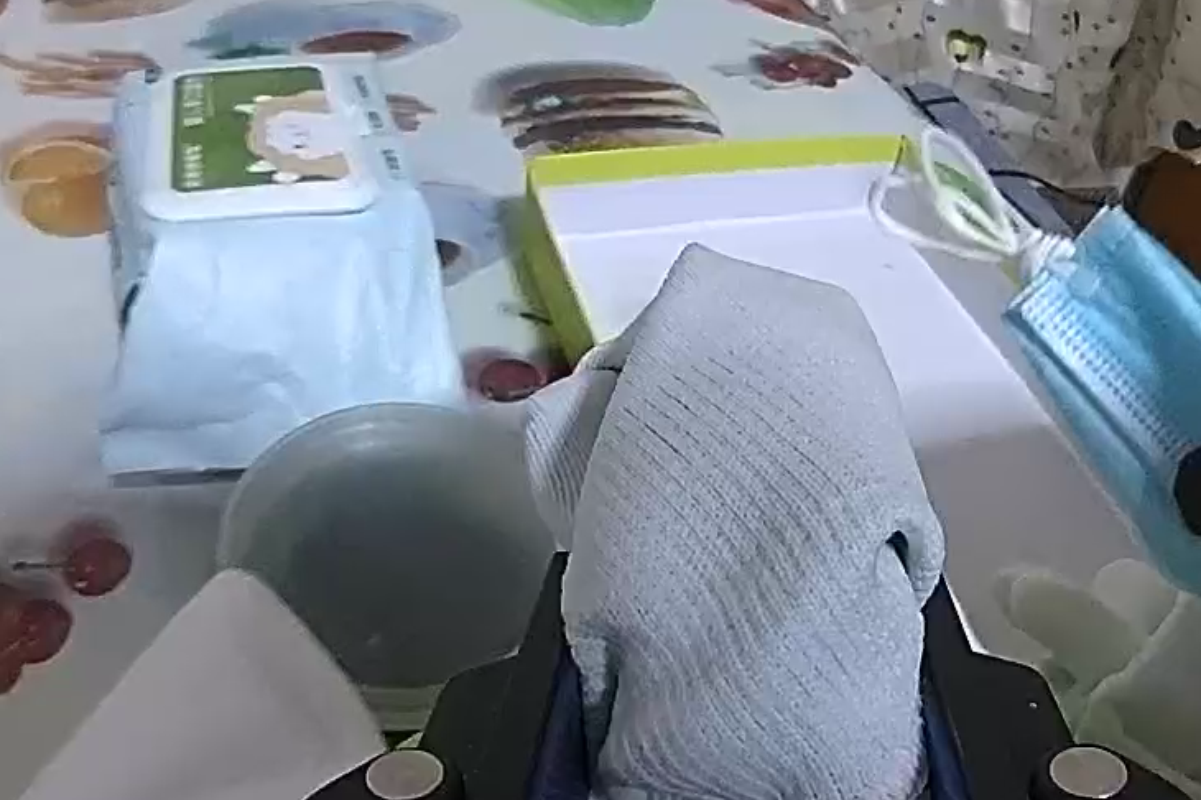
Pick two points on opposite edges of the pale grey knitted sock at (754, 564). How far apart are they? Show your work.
True size ~ 3.7 cm
Endpoints: (565, 605), (938, 525)
Size in pixels = sqrt((938 - 565)**2 + (605 - 525)**2) = 381 px
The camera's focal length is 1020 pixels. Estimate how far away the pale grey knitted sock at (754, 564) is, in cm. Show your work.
Distance = focal length * true size / size in pixels = 1020 * 3.7 / 381 = 9.9 cm
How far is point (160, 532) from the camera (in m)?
0.230
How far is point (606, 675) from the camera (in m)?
0.094
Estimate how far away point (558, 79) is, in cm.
44.2
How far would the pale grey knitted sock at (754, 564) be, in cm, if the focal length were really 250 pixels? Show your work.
Distance = focal length * true size / size in pixels = 250 * 3.7 / 381 = 2.4 cm
